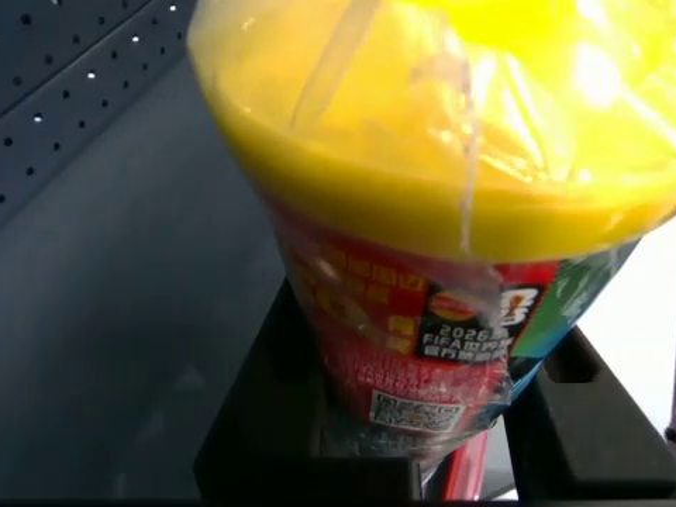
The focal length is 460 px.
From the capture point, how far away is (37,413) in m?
0.236

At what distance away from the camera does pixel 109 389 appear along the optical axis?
24.2 centimetres

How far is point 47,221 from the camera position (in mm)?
309

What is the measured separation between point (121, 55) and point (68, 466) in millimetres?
290

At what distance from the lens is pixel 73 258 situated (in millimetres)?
292

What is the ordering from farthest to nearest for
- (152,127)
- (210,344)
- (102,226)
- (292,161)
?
(152,127)
(102,226)
(210,344)
(292,161)

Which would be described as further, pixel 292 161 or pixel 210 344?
pixel 210 344

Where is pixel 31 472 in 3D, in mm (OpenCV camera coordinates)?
(-139, 100, 220)

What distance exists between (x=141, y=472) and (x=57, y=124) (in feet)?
0.780

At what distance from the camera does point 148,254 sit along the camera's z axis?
292 millimetres

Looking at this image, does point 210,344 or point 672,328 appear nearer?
point 210,344

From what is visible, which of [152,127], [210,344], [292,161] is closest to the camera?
[292,161]

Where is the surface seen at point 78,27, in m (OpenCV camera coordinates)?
(-0.173, -0.152, 0.326)

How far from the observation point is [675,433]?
338 millimetres

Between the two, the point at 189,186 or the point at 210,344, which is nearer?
the point at 210,344

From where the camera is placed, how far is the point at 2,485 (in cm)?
21.7

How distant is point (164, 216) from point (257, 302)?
0.307 feet

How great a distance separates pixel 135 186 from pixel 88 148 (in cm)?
5.8

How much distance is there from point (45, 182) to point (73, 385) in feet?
0.511

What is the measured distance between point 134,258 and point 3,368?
0.085 m

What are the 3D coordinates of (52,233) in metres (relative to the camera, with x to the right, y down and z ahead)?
(-0.178, -0.013, 0.304)

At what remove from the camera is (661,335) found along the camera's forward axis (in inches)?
16.33

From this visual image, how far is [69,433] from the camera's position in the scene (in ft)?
0.754
